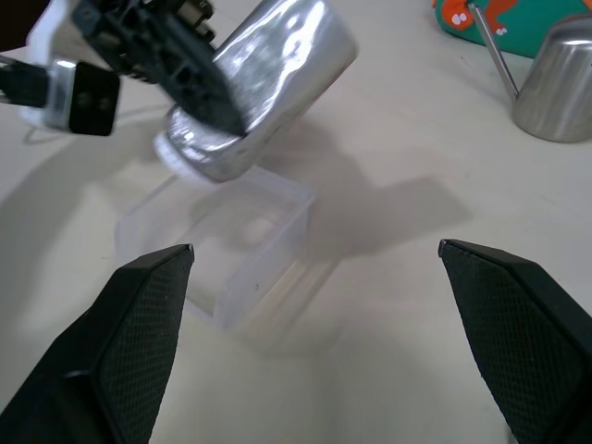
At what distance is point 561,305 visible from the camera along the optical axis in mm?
64

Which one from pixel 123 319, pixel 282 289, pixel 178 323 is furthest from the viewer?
pixel 282 289

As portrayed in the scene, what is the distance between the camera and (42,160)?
0.38 m

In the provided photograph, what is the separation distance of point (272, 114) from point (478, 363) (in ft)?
0.45

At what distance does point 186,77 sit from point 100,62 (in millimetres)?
72

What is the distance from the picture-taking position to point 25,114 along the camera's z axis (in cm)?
20.5

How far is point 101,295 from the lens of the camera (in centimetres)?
6.8

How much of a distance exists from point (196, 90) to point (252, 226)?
0.14 metres

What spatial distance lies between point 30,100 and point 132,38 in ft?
0.22

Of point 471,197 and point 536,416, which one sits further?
point 471,197

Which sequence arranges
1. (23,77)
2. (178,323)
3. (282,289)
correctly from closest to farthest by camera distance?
(178,323)
(23,77)
(282,289)

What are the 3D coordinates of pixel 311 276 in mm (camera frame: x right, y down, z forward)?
(16, 41, 264)

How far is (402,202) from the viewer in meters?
0.30

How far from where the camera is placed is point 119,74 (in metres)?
0.21

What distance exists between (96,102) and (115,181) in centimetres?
15.4

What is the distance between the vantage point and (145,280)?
0.07 meters

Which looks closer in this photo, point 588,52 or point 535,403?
point 535,403

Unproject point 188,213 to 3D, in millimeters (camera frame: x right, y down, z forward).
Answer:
(-86, -6, 311)

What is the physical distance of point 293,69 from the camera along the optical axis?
0.17 m

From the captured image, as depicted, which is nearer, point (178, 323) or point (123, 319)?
point (123, 319)

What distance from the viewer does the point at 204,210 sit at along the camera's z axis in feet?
1.02

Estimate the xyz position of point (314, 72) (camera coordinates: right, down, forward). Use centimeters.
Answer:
(1.2, -7.1, 17.5)

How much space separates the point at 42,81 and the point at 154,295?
17.8 centimetres
